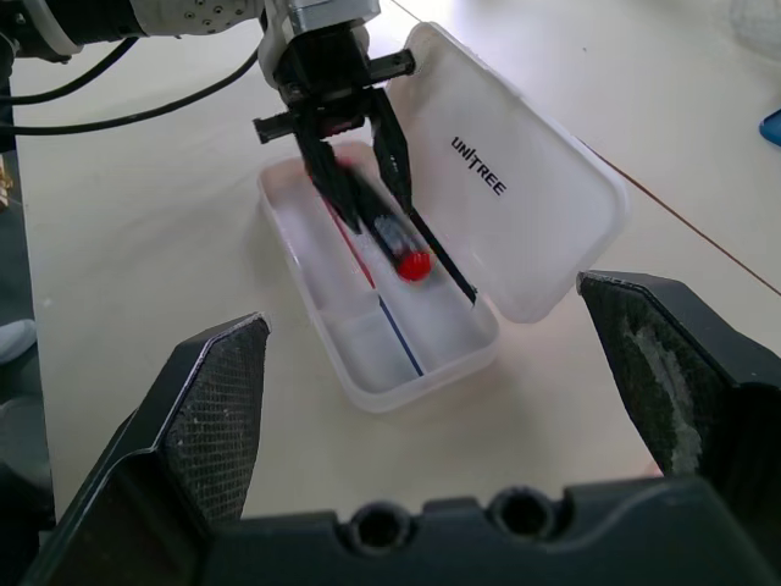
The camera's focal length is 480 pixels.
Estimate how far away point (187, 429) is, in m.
0.066
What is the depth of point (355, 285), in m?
0.294
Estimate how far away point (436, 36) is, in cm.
28.5
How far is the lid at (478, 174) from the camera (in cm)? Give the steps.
Physical size ~ 8.8 cm
Edges: (431, 229), (535, 110)
Apparent size = sqrt((535 - 431)**2 + (229 - 110)**2) = 158 px
Distance = focal length * physical size / apparent size = 480 * 8.8 / 158 = 26.7 cm
